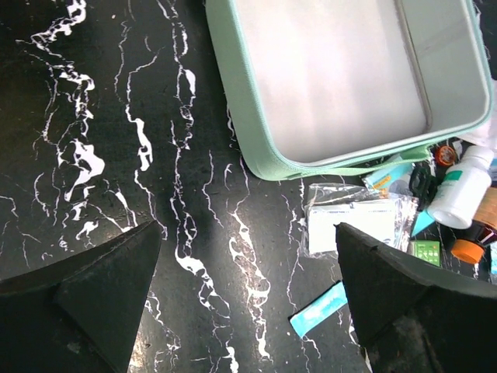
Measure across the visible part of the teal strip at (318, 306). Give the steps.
Physical span ≈ 2.5 cm
Edges: (314, 300), (327, 318)
Span in pixels = sqrt((327 - 314)^2 + (318 - 300)^2) = 22 px
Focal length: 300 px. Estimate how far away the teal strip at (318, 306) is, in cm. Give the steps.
Depth = focal length * physical span / span in pixels = 300 * 2.5 / 22 = 34.1 cm
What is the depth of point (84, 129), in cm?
28.8
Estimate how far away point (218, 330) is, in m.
0.30
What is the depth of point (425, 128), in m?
0.37
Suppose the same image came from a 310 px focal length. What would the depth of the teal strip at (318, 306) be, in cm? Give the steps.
Depth = focal length * physical span / span in pixels = 310 * 2.5 / 22 = 35.2 cm
